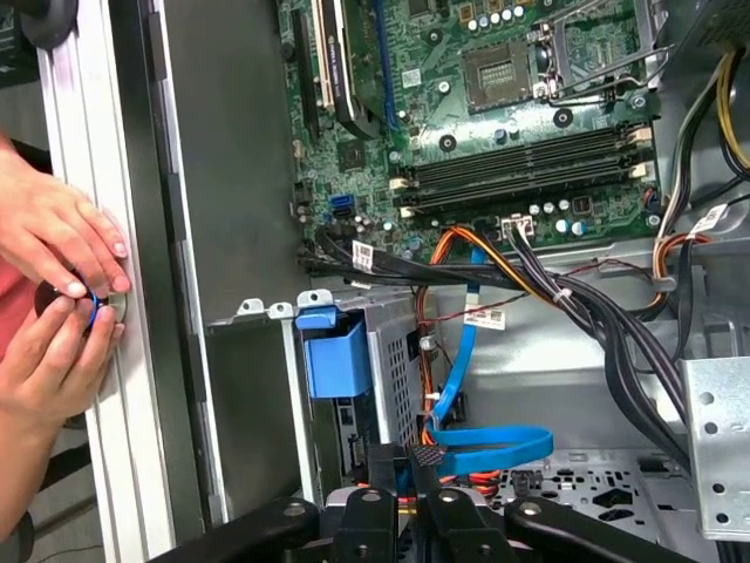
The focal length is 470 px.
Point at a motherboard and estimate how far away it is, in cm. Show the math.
Pixel: (488, 116)
Edge pixels: (292, 130), (650, 130)
Size in pixels = 650 - 292 = 358 px
Real size ~ 24.5 cm
Depth = focal length * real size / size in pixels = 470 * 24.5 / 358 = 32.2 cm
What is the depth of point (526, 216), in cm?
28.6
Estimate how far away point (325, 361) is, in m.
0.205
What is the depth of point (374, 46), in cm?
31.3
